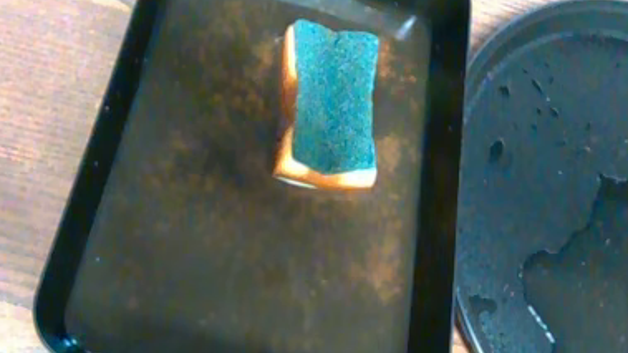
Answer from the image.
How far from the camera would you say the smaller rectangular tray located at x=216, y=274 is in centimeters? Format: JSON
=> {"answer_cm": 27.0}
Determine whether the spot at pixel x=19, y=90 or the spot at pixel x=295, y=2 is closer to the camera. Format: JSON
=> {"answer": "spot at pixel x=19, y=90"}
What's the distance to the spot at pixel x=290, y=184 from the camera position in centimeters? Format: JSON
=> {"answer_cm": 30.0}
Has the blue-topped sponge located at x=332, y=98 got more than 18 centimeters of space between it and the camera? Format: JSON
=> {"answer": true}
